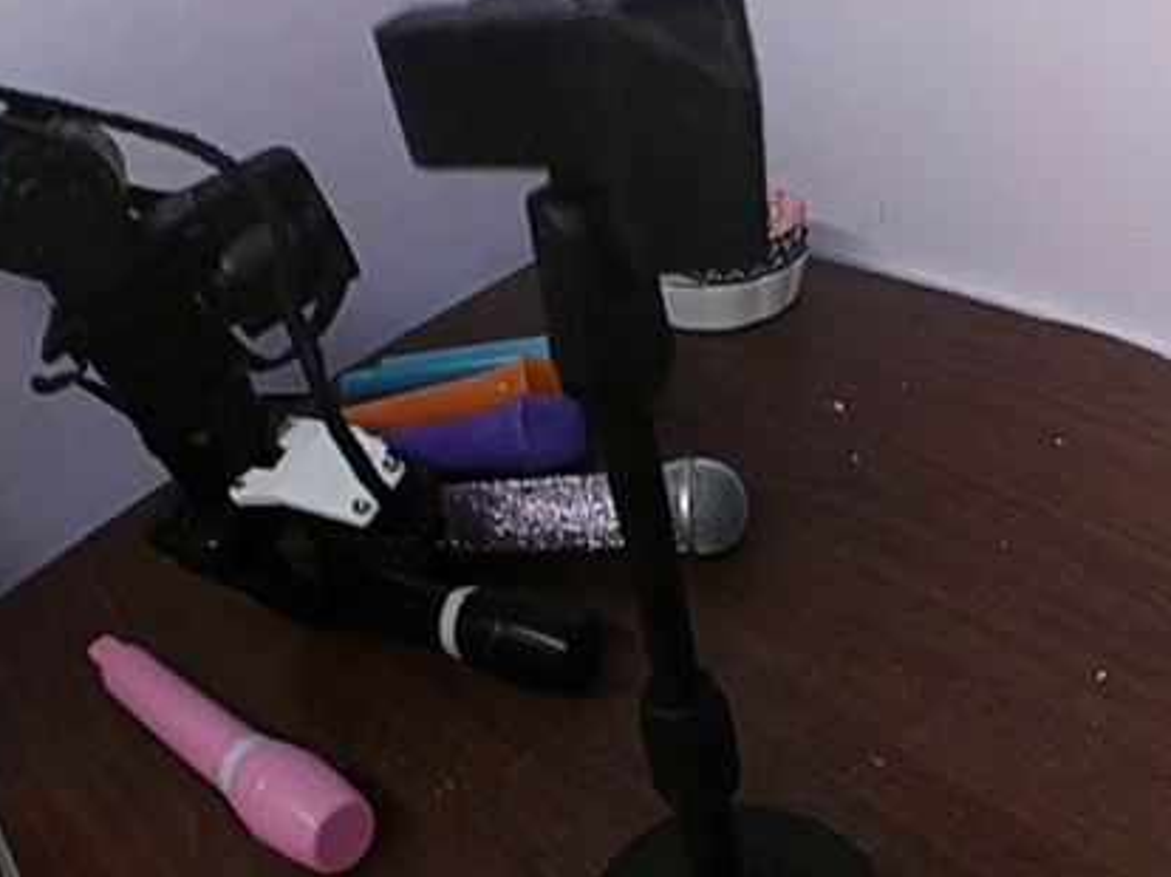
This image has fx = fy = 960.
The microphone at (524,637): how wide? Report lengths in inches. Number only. 1.5
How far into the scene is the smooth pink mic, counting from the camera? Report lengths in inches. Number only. 14.1
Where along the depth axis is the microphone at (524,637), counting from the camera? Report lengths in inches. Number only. 16.6
